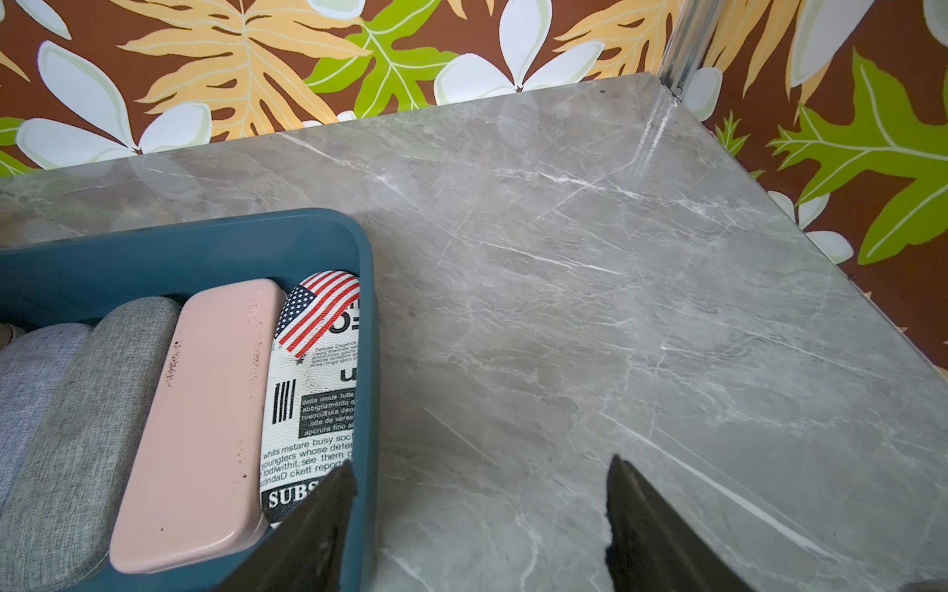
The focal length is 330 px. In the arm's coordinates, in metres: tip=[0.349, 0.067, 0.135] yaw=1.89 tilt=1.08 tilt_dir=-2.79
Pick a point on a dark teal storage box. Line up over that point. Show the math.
Dark teal storage box: pixel (136, 272)
Spot straight below the gripper: (485, 516)
Gap right in the picture: about -0.255 m
Gap up in the picture: about 0.140 m
Picture right, in the arm's axes = (cos(yaw), sin(yaw)) = (cos(1.89), sin(1.89)) = (-0.314, 0.949)
Picture up, in the arm's axes = (-sin(yaw), cos(yaw)) = (-0.949, -0.314)
Move = gap right * picture right + gap up * picture up = -0.255 * (-0.314, 0.949) + 0.140 * (-0.949, -0.314) = (-0.053, -0.286) m
New position = tip + move = (0.349, 0.067) + (-0.053, -0.286) = (0.296, -0.219) m
Length of the move = sqrt((-0.053)^2 + (-0.286)^2) = 0.291 m
Lined up before moving (within 0.02 m)? 0.291 >= 0.02, so no
